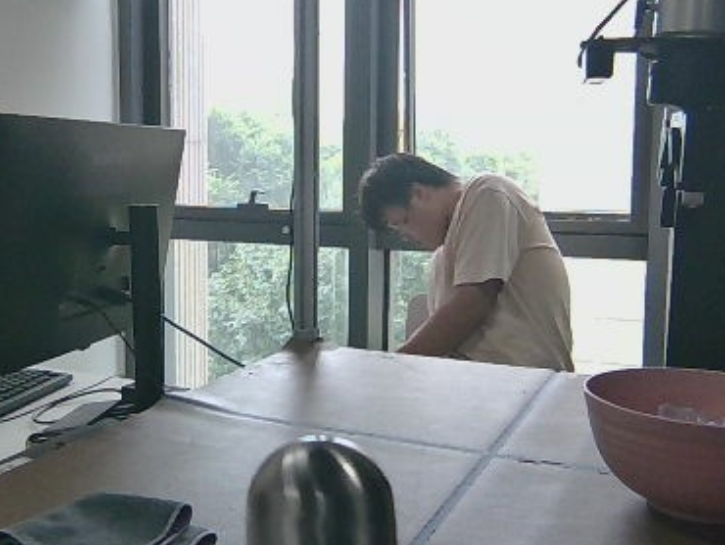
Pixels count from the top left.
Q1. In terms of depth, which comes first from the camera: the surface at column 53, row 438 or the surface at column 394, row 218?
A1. surface at column 53, row 438

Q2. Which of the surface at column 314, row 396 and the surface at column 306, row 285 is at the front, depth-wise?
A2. surface at column 314, row 396

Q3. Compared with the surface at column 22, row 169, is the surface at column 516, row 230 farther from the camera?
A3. yes

